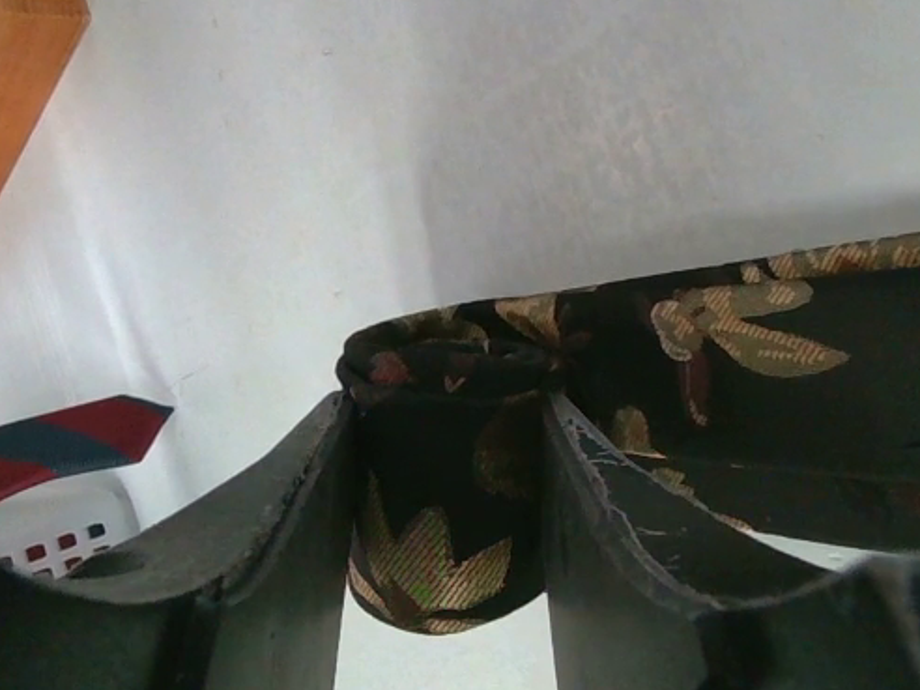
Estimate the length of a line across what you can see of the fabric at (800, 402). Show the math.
Physical span: about 4.8 cm
Edges: (784, 254), (815, 538)
Span in pixels = sqrt((815 - 784)^2 + (538 - 254)^2) = 286 px
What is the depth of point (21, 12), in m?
0.296
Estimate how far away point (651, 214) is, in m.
0.154
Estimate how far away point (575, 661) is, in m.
0.100
